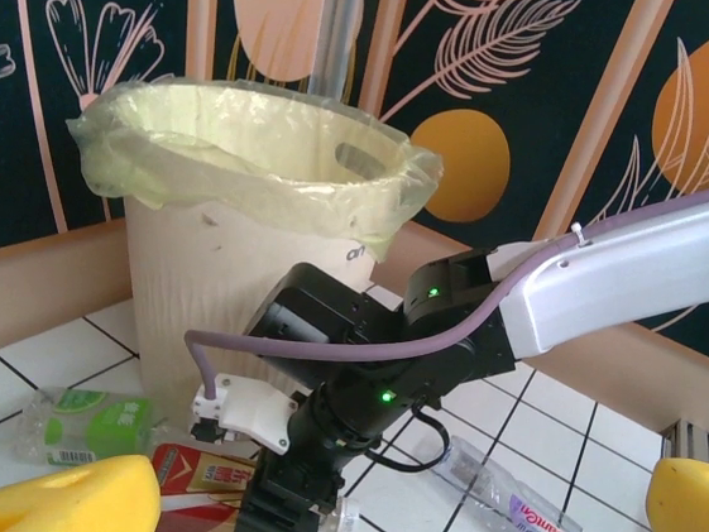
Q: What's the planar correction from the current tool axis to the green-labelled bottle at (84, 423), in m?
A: Go 0.274 m left and 0.216 m down.
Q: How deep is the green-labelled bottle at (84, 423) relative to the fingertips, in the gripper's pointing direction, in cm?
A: 26.7 cm ahead.
